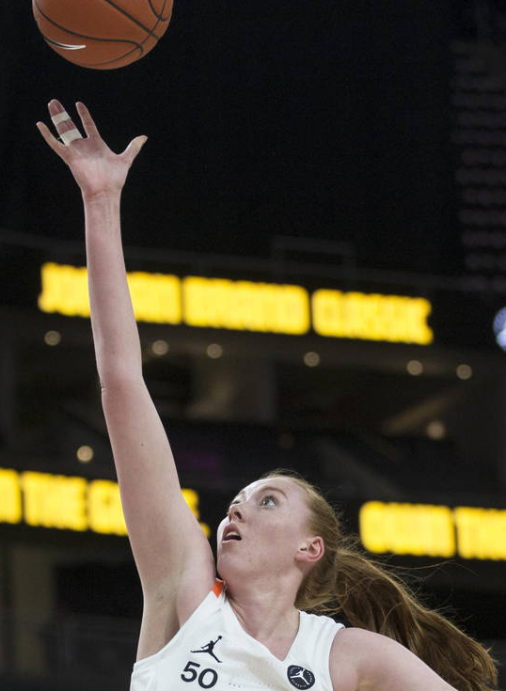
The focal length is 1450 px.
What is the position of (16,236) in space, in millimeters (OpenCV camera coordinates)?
(-3286, -1514, 20269)

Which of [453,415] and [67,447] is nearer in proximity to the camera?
[67,447]

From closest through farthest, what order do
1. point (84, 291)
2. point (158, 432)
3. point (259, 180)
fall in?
point (158, 432) < point (84, 291) < point (259, 180)

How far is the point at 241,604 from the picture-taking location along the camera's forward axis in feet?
10.7

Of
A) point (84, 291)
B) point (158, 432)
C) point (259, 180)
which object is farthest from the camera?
point (259, 180)

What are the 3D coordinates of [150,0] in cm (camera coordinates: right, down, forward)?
(-34, -114, 485)

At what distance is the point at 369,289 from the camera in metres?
21.4

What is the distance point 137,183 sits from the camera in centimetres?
2268

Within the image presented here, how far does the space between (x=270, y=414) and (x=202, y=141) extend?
445cm

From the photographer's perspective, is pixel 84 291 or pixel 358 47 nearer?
pixel 84 291

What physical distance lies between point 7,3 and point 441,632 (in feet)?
64.8

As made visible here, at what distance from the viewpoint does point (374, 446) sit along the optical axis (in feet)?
71.1

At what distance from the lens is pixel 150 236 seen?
2250 cm

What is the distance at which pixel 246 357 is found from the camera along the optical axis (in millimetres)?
22545

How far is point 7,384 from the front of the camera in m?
21.1

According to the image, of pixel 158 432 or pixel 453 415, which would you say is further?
pixel 453 415

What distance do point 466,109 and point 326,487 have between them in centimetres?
1119

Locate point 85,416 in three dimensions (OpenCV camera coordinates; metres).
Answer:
(-2.52, 1.06, 21.76)

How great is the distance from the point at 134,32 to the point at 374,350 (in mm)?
17229

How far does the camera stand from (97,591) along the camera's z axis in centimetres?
2219

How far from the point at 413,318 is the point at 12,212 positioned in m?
6.15

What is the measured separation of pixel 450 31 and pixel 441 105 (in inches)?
152

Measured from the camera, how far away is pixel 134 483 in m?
3.26
